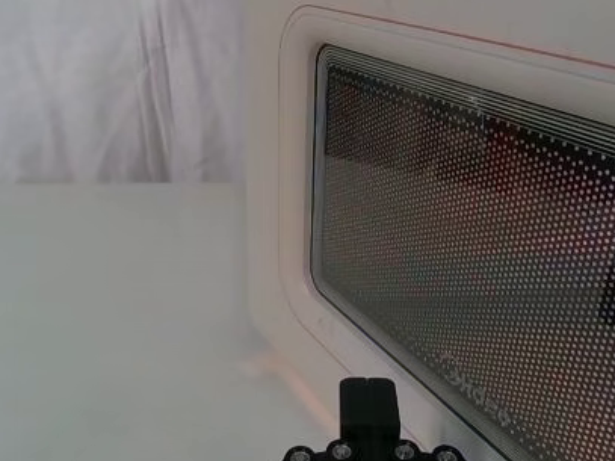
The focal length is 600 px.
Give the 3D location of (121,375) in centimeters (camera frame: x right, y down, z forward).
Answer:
(-11.0, 8.6, 36.8)

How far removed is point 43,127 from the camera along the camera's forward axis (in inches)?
26.14

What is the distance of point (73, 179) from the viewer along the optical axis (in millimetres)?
690

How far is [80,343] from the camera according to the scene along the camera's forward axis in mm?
395

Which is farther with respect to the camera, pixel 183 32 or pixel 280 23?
pixel 183 32

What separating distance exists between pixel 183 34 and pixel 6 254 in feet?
0.95

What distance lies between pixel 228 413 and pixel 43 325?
0.16 m

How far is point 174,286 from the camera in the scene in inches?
17.95

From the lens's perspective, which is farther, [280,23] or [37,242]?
[37,242]

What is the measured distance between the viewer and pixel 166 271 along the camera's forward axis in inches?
18.64

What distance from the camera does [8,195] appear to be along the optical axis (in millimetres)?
597

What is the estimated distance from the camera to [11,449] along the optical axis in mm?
319

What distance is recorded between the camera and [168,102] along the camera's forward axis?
2.176 feet

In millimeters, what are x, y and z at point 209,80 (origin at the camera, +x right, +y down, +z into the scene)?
(-108, -166, 657)

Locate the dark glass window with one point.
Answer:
(555,301)

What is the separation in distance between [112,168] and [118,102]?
0.08m

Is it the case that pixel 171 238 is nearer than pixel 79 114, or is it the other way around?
pixel 171 238

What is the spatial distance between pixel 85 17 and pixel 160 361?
411 mm
